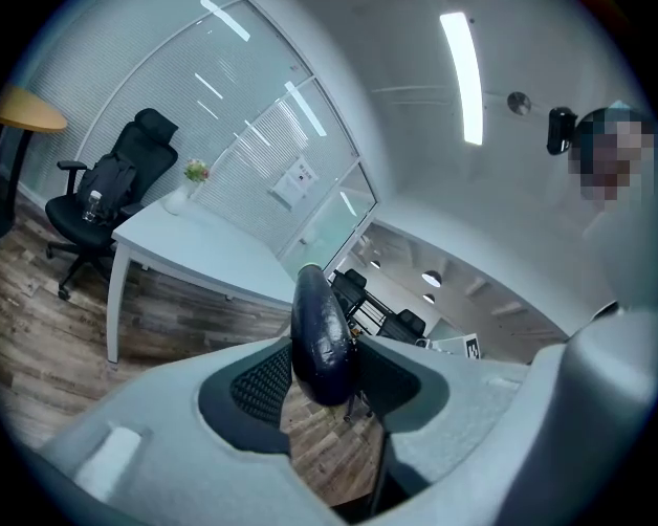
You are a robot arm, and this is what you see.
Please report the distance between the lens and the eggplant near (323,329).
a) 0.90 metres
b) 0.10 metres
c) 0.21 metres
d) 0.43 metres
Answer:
b
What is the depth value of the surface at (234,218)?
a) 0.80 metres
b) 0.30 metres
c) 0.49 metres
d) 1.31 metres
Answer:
d
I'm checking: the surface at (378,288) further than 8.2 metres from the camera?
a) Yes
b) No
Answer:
b
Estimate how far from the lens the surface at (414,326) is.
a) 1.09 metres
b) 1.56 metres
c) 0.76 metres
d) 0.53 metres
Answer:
b
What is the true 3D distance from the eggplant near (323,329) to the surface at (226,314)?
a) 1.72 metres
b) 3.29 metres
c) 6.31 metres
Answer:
a
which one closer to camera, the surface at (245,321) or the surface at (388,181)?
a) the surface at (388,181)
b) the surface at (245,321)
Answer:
b
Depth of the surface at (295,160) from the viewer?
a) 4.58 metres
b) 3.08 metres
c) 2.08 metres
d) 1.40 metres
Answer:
d
